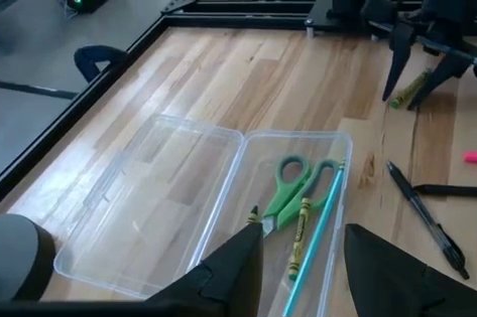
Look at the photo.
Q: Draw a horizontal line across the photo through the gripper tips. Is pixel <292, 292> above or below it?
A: below
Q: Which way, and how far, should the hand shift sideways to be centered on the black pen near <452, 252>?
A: right by 143 millimetres
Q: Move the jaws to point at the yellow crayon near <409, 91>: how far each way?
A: right by 160 millimetres / up by 25 millimetres
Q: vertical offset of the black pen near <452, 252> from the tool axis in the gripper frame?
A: down by 100 millimetres
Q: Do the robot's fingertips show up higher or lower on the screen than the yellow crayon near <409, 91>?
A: lower
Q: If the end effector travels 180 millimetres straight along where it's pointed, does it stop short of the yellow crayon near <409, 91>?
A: yep
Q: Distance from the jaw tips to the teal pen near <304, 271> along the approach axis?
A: 158 millimetres
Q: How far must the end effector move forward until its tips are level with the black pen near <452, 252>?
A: 154 millimetres
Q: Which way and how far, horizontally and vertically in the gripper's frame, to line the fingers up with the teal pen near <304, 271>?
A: right by 13 millimetres / down by 123 millimetres
